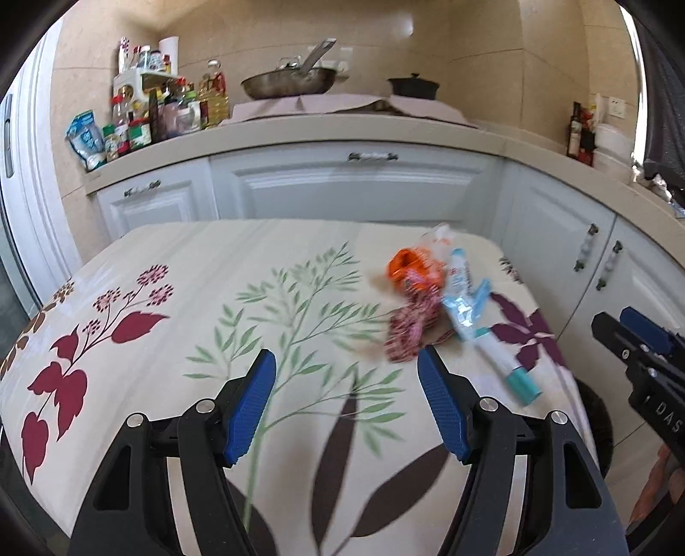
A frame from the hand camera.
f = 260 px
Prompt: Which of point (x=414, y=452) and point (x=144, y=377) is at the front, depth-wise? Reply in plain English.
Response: In the comparison between point (x=414, y=452) and point (x=144, y=377), the closer to the camera is point (x=414, y=452).

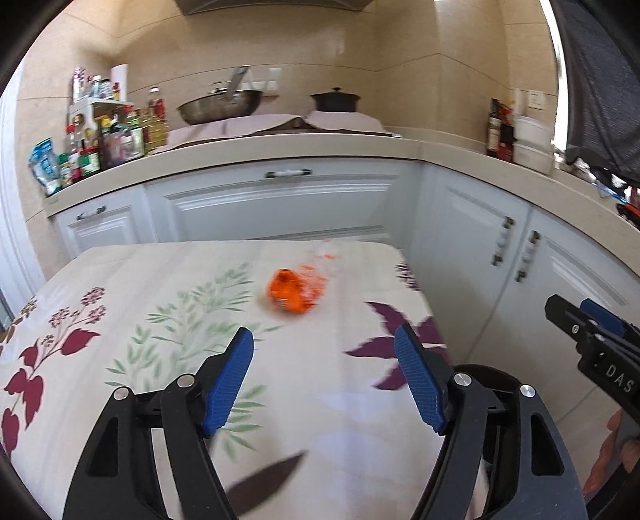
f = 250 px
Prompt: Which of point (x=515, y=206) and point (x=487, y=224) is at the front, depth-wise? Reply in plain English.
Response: In the comparison between point (x=515, y=206) and point (x=487, y=224), the closer to the camera is point (x=515, y=206).

